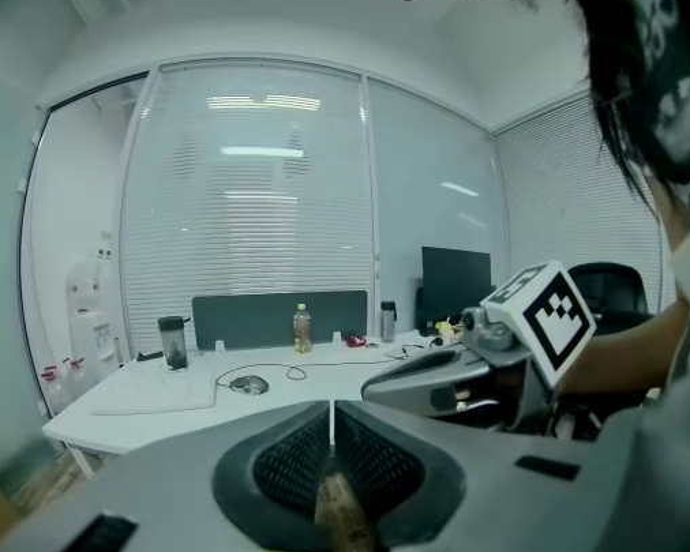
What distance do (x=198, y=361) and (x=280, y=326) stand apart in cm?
38.0

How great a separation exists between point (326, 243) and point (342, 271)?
0.16m

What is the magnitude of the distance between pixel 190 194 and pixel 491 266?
6.431 feet

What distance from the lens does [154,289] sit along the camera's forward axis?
0.71m

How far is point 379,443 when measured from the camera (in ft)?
0.22

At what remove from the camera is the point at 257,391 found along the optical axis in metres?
0.49

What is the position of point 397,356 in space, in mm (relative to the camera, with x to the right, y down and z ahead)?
(218, 324, 789)

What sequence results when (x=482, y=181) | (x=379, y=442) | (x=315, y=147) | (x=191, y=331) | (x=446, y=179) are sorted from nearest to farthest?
(x=379, y=442)
(x=191, y=331)
(x=315, y=147)
(x=446, y=179)
(x=482, y=181)

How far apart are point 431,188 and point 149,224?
1551mm

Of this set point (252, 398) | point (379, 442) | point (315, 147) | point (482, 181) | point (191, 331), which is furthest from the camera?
point (482, 181)

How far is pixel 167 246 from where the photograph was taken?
0.74 metres

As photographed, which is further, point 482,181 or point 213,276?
point 482,181

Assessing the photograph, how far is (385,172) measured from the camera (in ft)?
3.64

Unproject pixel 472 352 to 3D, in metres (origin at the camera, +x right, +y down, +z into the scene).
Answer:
(0.116, 0.066, 0.163)

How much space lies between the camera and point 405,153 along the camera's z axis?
116.4 centimetres

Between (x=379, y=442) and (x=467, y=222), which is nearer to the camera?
(x=379, y=442)

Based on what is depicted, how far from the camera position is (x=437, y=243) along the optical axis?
1224mm

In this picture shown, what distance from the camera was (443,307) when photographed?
1045mm

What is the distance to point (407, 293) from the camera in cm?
114.1

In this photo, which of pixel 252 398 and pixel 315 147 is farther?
pixel 315 147

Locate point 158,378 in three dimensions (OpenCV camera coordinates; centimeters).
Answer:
(-63.0, 33.8, 48.5)

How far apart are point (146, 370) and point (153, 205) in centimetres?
73.2

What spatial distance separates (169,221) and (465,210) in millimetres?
1742
